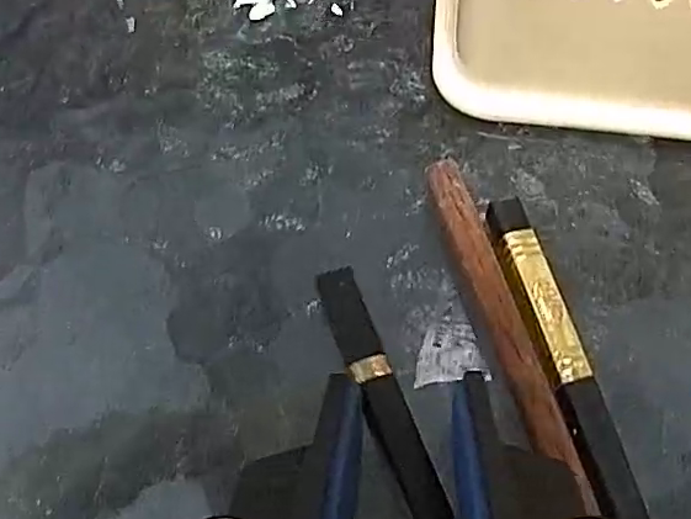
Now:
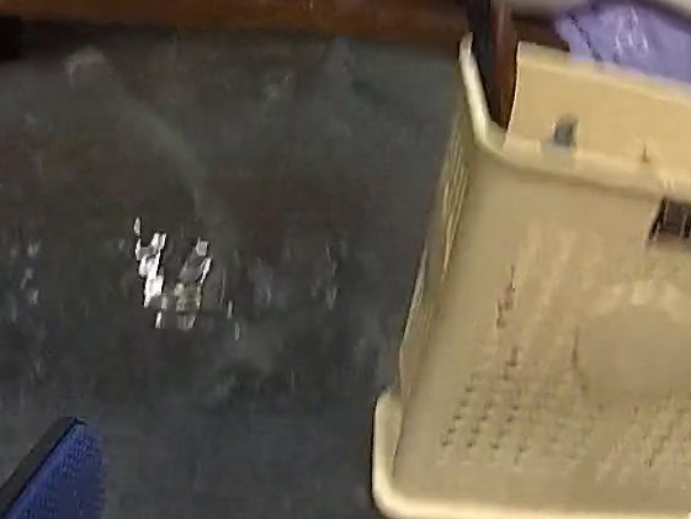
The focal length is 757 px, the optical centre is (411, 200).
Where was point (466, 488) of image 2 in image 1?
[577, 62]
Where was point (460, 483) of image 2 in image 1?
[564, 50]
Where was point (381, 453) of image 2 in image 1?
[443, 18]
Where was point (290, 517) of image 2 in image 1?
[303, 125]
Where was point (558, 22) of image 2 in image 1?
out of view
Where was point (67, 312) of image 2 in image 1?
out of view
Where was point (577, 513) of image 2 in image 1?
out of view
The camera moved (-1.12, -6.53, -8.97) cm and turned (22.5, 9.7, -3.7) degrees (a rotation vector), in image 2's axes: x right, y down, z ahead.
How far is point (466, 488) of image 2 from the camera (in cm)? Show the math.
In image 1: (577, 62)
Lens distortion: too large to triangulate
Depth by eye ~ 25.2 cm
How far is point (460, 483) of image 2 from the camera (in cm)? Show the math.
In image 1: (564, 50)
Lens distortion: too large to triangulate
Depth by eye ~ 25.0 cm
